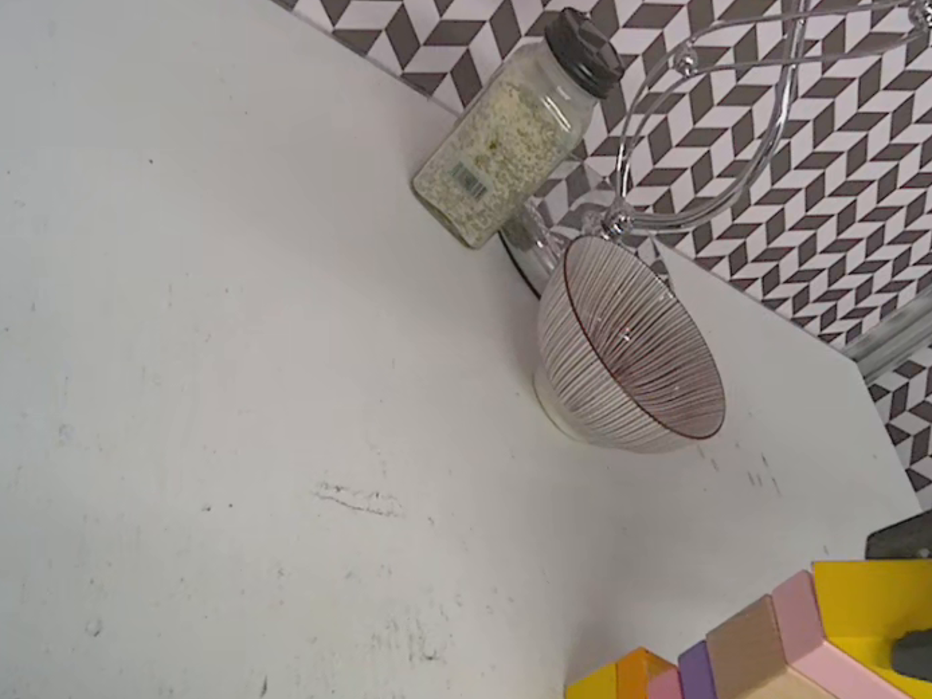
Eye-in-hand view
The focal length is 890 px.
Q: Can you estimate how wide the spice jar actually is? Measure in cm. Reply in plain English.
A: Probably around 5.1 cm.
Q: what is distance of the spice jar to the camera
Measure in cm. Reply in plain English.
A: I'd estimate 45.0 cm.
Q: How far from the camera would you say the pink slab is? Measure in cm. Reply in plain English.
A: I'd estimate 29.5 cm.
